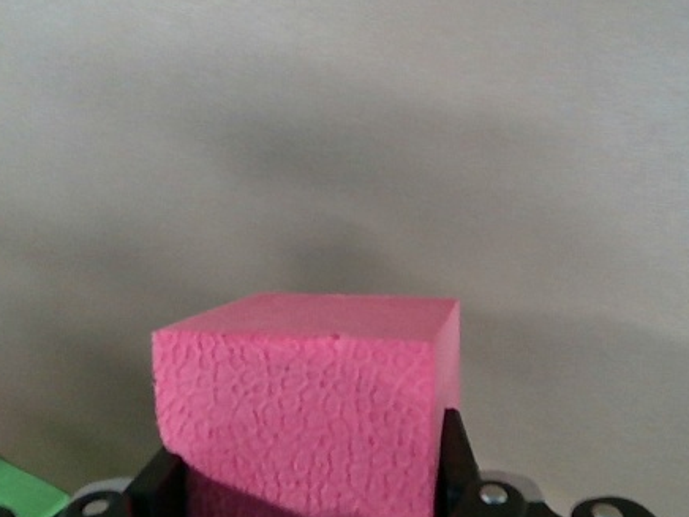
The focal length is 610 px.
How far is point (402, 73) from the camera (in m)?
0.252
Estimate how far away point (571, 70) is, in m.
0.233
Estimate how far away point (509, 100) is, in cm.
24.1
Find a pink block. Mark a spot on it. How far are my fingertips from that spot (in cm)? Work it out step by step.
Where the fingertips would meet: pixel (322, 433), depth ~ 16.4 cm
Pink block: pixel (304, 402), depth ~ 11.8 cm
Ahead = object depth - fingertip depth = 11.8 - 16.4 = -4.6 cm
Right of the fingertips ~ 0.0 cm
Down from the fingertips ~ -2.3 cm
Total distance = sqrt(ahead**2 + right**2 + down**2) = sqrt((-4.6)**2 + 0.0**2 + (-2.3)**2) = 5.1 cm
